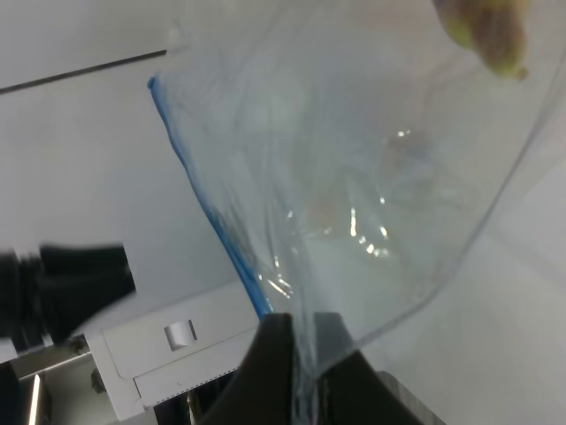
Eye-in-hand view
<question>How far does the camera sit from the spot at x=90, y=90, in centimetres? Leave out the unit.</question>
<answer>59.8</answer>
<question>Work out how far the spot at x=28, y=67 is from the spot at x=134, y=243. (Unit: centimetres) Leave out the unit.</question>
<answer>26.2</answer>
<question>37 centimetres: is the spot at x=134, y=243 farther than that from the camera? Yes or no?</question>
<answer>Yes.</answer>
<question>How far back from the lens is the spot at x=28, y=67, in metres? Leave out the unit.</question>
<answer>0.558</answer>
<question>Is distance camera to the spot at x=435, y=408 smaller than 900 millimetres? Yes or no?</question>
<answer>Yes.</answer>
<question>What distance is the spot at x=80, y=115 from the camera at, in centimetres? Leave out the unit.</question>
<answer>60.8</answer>
